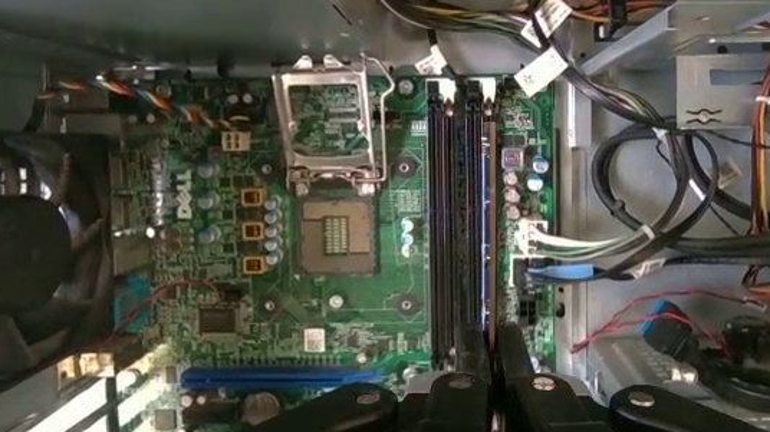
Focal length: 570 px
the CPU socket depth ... 0.309 meters.
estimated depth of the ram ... 0.301 meters.
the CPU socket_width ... 0.040 meters.
